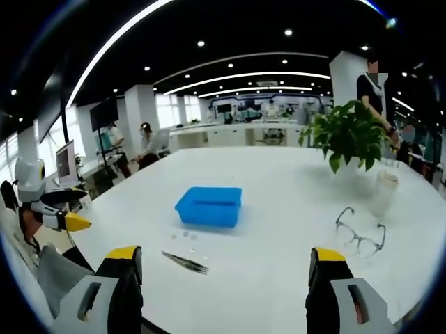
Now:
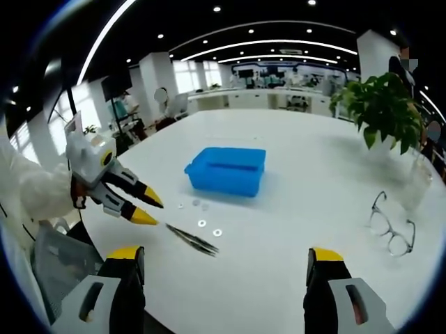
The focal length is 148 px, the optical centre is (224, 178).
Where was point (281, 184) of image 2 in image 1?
[255, 215]
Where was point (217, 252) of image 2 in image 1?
[208, 271]
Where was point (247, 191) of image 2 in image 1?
[227, 223]
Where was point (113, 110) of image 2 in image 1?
[99, 142]
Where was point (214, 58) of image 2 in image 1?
[195, 93]
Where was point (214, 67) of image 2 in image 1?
[194, 101]
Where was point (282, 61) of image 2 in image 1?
[259, 93]
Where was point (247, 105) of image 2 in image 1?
[225, 141]
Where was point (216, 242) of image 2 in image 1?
[206, 263]
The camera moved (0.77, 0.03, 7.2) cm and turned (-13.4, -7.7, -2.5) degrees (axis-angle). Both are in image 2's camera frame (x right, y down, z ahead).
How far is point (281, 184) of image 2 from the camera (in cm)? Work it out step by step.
Match in image 1: (255, 215)
Lens distortion: small
Without the rotation = (255, 215) rotated by (13.4, 7.7, 2.5) degrees = (274, 182)
Shift in x = 274 - 281 = -7 px, too small to triangulate
Depth by eye ≈ 31.6 cm
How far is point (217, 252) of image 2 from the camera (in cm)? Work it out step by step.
Match in image 1: (208, 271)
Lens distortion: too large to triangulate
Depth by eye ≈ 21.3 cm
